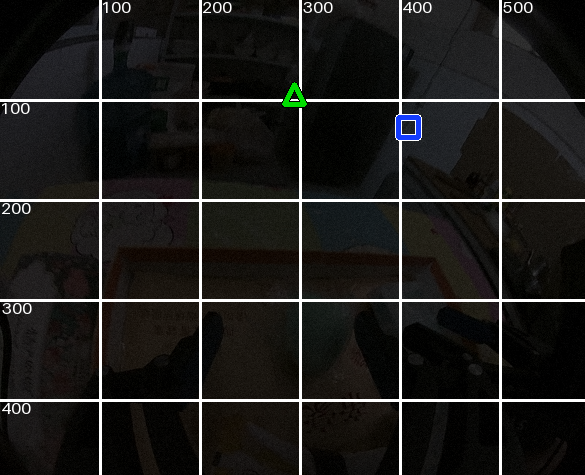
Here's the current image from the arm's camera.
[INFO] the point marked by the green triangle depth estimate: 151cm.
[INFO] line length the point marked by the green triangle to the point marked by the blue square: 97cm.
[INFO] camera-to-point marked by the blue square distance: 141cm.
